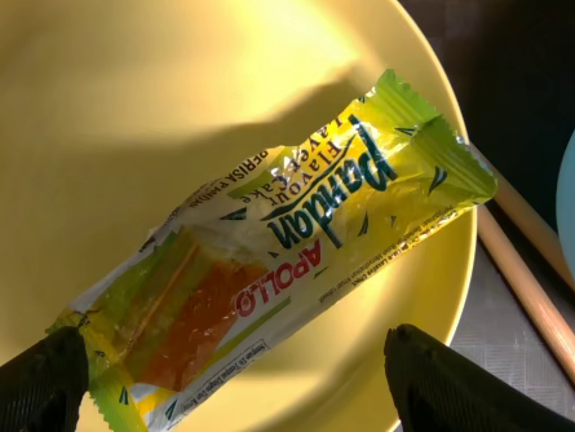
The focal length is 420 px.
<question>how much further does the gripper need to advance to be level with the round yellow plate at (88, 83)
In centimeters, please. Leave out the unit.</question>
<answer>7.7</answer>
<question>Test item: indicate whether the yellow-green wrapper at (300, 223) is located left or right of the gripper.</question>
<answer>right</answer>
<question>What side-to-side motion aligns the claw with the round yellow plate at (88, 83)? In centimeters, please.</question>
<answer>4.9 to the left</answer>
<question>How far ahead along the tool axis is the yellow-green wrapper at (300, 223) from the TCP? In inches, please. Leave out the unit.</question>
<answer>1.0</answer>
